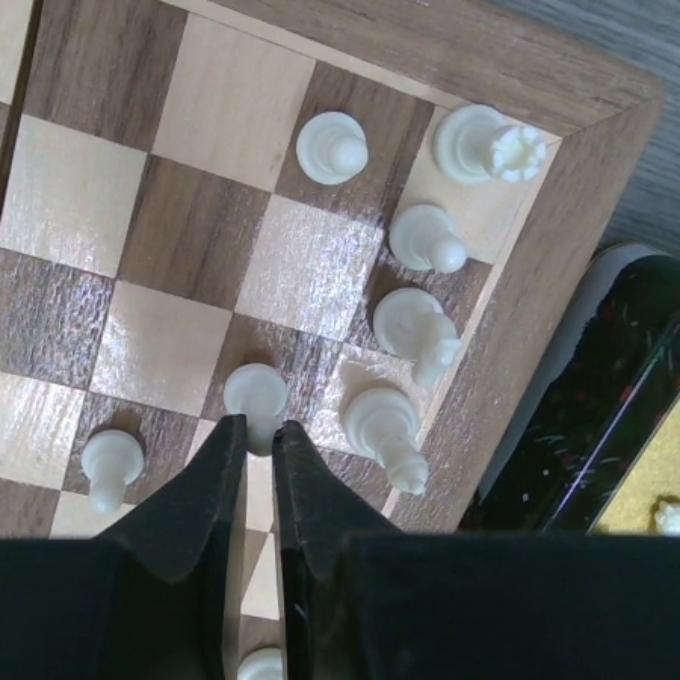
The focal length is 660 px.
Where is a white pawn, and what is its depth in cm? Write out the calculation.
Position in the image: (333, 138)
Edge pixels: (299, 164), (363, 132)
Apparent span = sqrt((363 - 299)^2 + (164 - 132)^2) = 72 px
Actual span ≈ 1.6 cm
Depth = focal length * actual span / apparent span = 660 * 1.6 / 72 = 14.7 cm
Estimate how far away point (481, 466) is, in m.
0.189
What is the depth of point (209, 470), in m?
0.108
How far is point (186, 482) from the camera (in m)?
0.101
